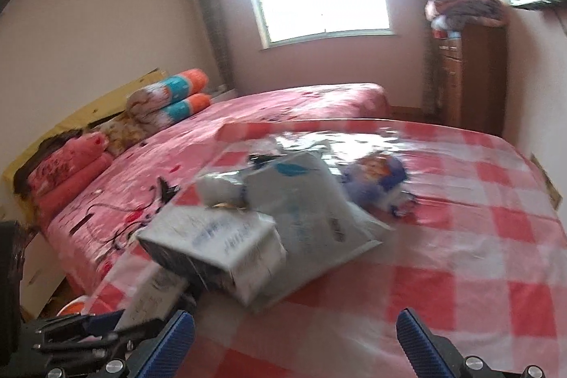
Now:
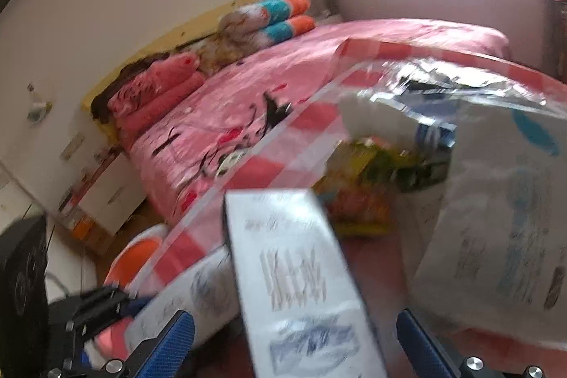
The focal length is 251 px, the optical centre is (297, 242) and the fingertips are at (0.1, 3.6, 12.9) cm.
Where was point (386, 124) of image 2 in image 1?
[224, 192]
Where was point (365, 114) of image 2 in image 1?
[211, 188]
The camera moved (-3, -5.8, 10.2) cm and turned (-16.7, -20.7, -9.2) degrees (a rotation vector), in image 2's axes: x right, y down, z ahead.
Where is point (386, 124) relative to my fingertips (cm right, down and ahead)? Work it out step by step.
Match in image 1: (224, 192)
Lens distortion: too large to triangulate
Depth by eye ≈ 14.6 cm
Right of the camera ≈ 5.9 cm
Down from the camera ≈ -7.8 cm
From the fingertips = (right, down, depth) - fingertips = (5.9, -7.8, 14.6) - (0.1, 3.6, 12.9) = (5.8, -11.4, 1.7) cm
Between the fingers? no
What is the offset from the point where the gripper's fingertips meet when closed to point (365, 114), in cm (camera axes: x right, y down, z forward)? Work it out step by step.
Match in image 1: (211, 188)
Lens distortion: too large to triangulate
Depth by eye ≈ 15.3 cm
Right of the camera ≈ 4.7 cm
Down from the camera ≈ -8.8 cm
From the fingertips = (right, down, depth) - fingertips = (4.7, -8.8, 15.3) - (0.1, 3.6, 12.9) = (4.6, -12.4, 2.4) cm
Between the fingers? no
